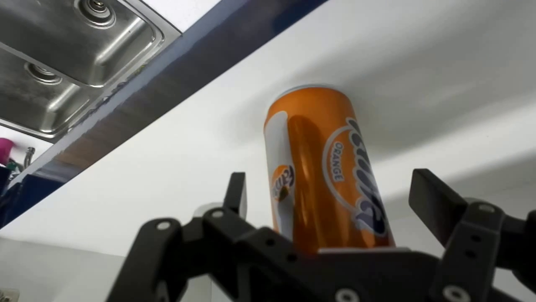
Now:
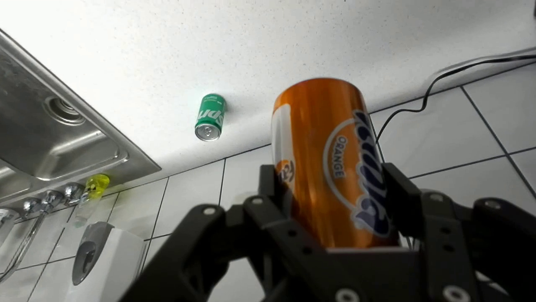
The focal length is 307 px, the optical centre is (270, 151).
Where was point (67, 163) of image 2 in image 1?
[113, 70]
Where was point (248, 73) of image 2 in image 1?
out of view
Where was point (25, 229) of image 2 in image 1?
hidden
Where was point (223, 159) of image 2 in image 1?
hidden
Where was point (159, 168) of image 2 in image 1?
hidden
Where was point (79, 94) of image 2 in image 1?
out of view
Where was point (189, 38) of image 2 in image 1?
out of view
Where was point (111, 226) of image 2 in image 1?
hidden
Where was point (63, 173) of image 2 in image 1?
[112, 79]
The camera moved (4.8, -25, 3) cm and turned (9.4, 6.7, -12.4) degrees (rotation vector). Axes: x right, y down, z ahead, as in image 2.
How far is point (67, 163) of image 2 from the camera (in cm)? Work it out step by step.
Same point in image 1: (113, 70)
Lens distortion: small
Without the rotation = (113, 70) rotated by (-9.4, -6.7, 12.4) degrees = (89, 82)
Parallax in y = 82 - 163 = -81 px
Pixels from centre = 82 - 151 = -69 px
Depth = (focal length · move down - pixels from centre · move ahead) / parallax = (307 · (-25) - (-69) · 3) / (-81) = (-7675 - (-207)) / (-81) = -7468 / (-81) = 92.2 cm
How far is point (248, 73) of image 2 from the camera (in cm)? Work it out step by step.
Same point in image 1: out of view, so can't triangulate
Depth ≈ 64.8 cm
